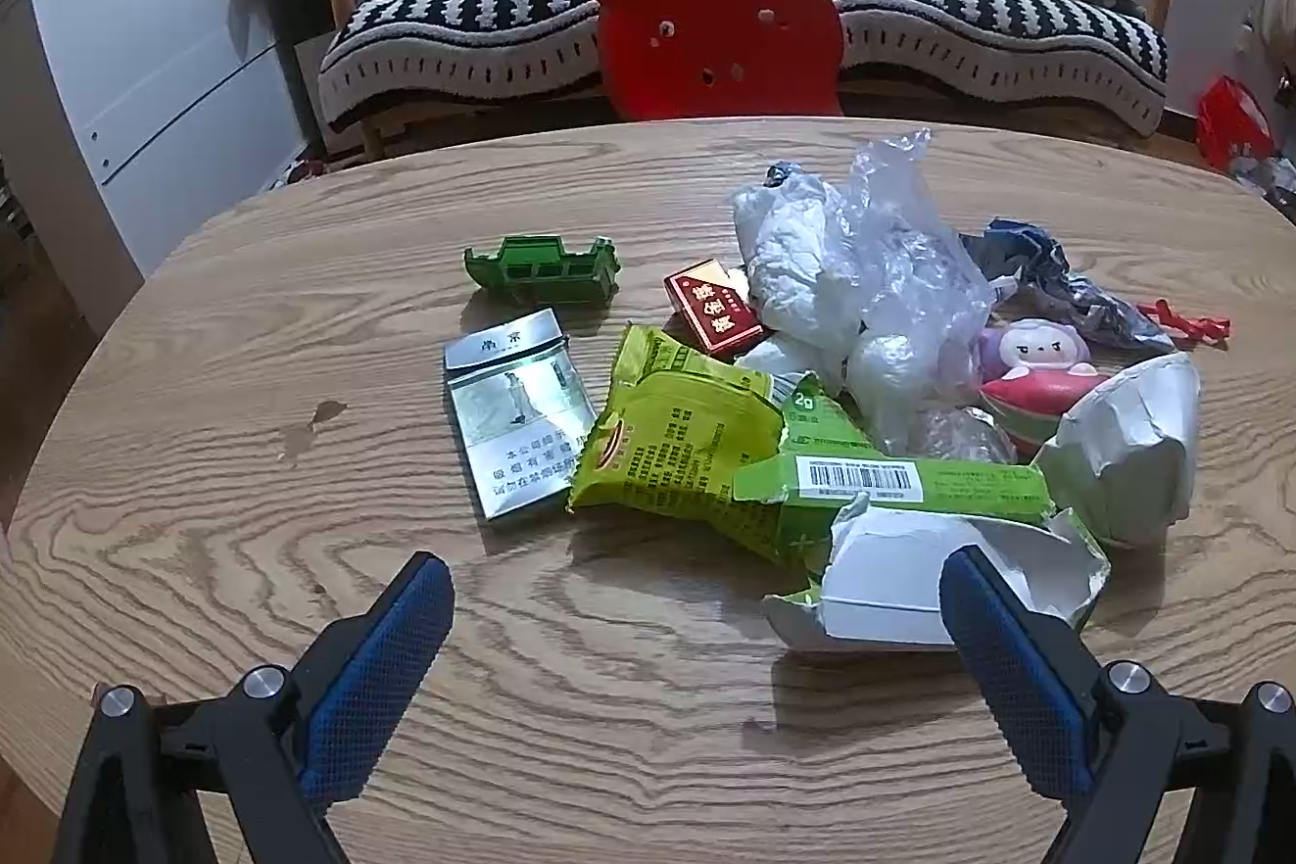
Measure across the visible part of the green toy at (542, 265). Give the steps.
True size ≈ 3.4 cm
Edges: (542, 235), (542, 304)
Apparent size = 304 − 235 = 69 px
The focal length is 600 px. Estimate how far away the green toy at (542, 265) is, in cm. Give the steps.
Distance = focal length × true size ÷ apparent size = 600 × 3.4 ÷ 69 = 29.6 cm
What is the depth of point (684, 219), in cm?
35.0
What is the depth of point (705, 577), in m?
0.205
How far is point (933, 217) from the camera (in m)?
0.219
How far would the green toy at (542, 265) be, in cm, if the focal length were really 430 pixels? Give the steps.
Distance = focal length × true size ÷ apparent size = 430 × 3.4 ÷ 69 = 21.2 cm
